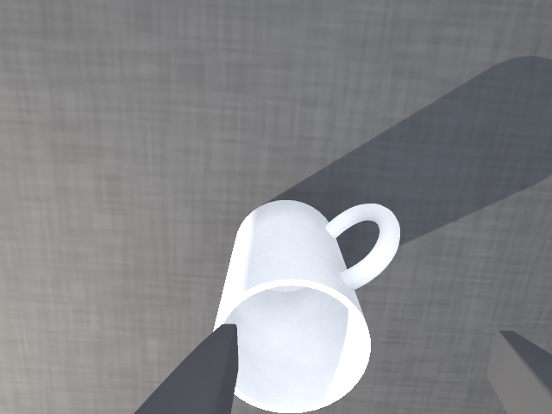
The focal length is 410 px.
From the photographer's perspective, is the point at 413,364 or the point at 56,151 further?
the point at 413,364

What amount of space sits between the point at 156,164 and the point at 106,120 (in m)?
0.041

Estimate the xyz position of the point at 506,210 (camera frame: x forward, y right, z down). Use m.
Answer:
(0.275, 0.156, 0.002)

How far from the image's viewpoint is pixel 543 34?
24.1cm

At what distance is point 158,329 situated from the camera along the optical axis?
306mm

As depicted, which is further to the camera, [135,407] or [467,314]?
[135,407]

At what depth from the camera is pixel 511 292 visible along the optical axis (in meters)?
0.296

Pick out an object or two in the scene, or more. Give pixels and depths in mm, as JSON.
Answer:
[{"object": "mug", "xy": [296, 323], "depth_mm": 253}]

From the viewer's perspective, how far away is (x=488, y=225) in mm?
279

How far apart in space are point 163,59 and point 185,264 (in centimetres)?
13.7

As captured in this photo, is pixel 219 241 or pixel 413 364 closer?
pixel 219 241

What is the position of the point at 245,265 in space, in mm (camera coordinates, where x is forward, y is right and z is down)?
(197, -15, 28)

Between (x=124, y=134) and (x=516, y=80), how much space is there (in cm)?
24.6

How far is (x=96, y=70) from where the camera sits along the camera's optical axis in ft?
0.812

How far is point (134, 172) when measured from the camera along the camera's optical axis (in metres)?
0.268

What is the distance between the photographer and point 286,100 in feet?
0.830

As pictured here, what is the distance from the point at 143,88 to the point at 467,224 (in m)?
0.231

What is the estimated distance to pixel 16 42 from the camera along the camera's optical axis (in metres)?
0.242
